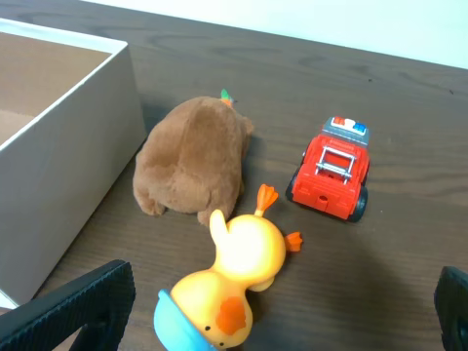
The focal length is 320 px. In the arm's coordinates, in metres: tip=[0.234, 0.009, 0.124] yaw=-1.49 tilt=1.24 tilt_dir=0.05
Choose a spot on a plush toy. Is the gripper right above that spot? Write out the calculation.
Plush toy: pixel (188, 160)
Where the gripper would land: below the picture
Gap right in the picture ~ -0.062 m
Gap up in the picture ~ 0.128 m
Picture right, in the arm's axes = (cos(yaw), sin(yaw)) = (cos(-1.49), sin(-1.49)) = (0.081, -0.997)
Picture up, in the arm's axes = (-sin(yaw), cos(yaw)) = (0.997, 0.081)
Move = gap right * picture right + gap up * picture up = -0.062 * (0.081, -0.997) + 0.128 * (0.997, 0.081) = (0.123, 0.072) m
Target = tip + move = (0.234, 0.009) + (0.123, 0.072) = (0.357, 0.081) m
Distance to move = sqrt(0.123**2 + 0.072**2) = 0.143 m
Lined up (within 0.02 m)? 0.143 >= 0.02, so no
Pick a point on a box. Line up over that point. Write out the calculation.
Box: pixel (58, 135)
Where the gripper would land: below the picture
Gap right in the picture ~ -0.142 m
Gap up in the picture ~ 0.120 m
Picture right, in the arm's axes = (cos(yaw), sin(yaw)) = (cos(-1.49), sin(-1.49)) = (0.081, -0.997)
Picture up, in the arm's axes = (-sin(yaw), cos(yaw)) = (0.997, 0.081)
Move = gap right * picture right + gap up * picture up = -0.142 * (0.081, -0.997) + 0.120 * (0.997, 0.081) = (0.108, 0.151) m
Target = tip + move = (0.234, 0.009) + (0.108, 0.151) = (0.342, 0.160) m
Distance to move = sqrt(0.108**2 + 0.151**2) = 0.186 m
Lined up already (within 0.02 m)? 0.186 >= 0.02, so no
